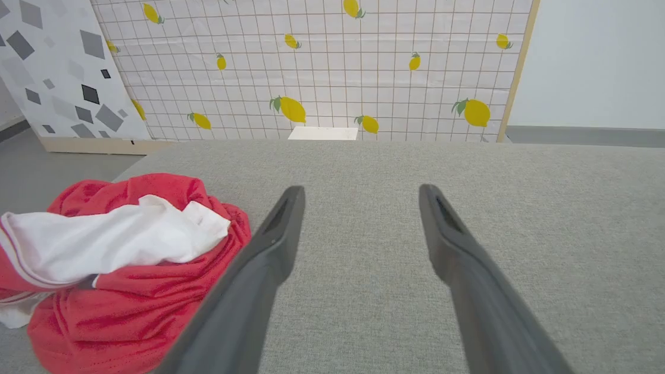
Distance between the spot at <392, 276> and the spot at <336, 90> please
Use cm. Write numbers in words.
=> seventy-five centimetres
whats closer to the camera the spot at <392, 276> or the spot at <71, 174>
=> the spot at <392, 276>
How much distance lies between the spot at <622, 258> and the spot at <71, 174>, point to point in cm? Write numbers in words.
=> one hundred fifty-four centimetres
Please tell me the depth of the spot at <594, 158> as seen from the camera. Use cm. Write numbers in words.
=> thirty-six centimetres
